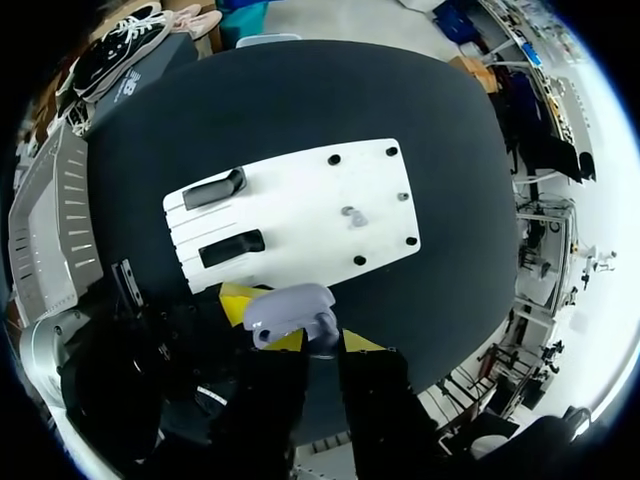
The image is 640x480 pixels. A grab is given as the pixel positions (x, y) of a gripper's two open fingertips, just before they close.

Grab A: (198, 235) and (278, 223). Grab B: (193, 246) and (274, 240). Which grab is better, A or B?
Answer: B

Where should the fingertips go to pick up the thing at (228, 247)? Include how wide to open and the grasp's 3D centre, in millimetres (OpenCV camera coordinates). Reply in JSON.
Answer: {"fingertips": [[227, 226], [239, 264]], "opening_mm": 42, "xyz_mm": [-95, -6, 206]}

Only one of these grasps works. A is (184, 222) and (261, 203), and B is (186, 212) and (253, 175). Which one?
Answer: B

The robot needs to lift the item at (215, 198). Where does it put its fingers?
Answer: [[212, 172], [223, 211]]

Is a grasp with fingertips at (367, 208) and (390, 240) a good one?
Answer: No

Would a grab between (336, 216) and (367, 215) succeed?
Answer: Yes

